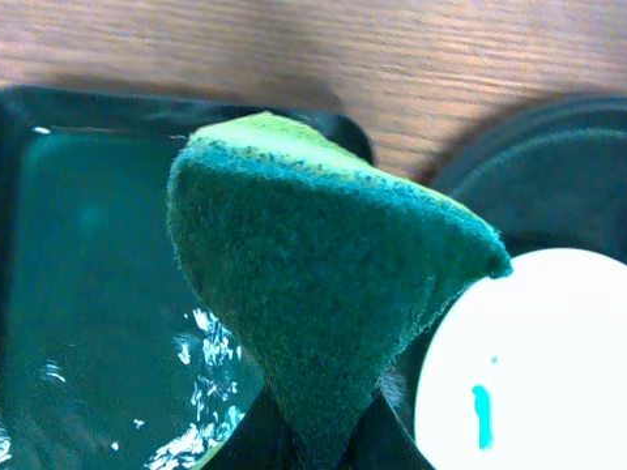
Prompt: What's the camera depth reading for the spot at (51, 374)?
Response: 21.6 centimeters.

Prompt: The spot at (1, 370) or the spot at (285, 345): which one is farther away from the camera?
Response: The spot at (1, 370).

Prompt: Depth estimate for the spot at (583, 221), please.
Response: 27.0 centimeters.

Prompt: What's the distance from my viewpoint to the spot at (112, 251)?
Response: 22.7 centimeters.

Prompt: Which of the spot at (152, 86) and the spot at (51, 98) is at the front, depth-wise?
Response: The spot at (51, 98).

